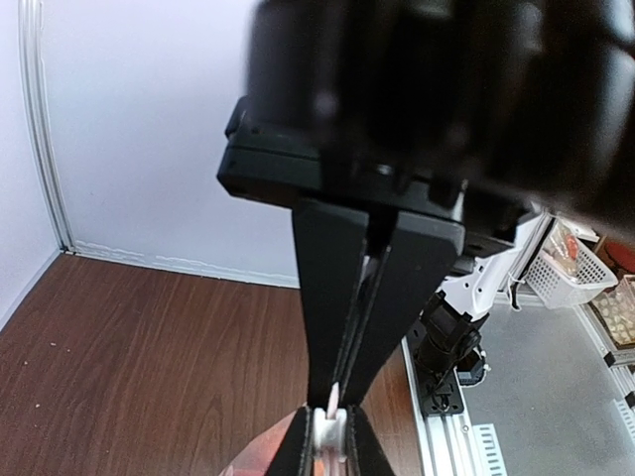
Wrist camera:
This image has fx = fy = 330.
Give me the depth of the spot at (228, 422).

381 millimeters, roughly.

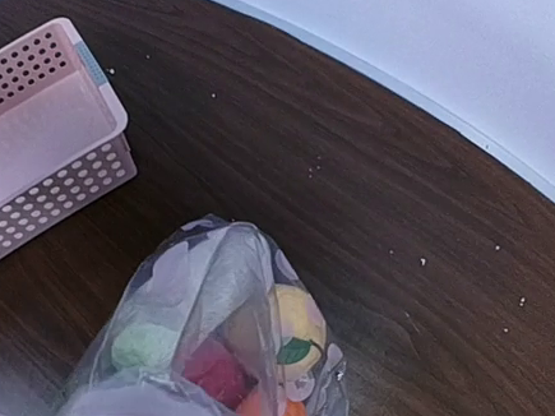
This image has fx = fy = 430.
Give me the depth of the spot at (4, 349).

335 millimeters, roughly.

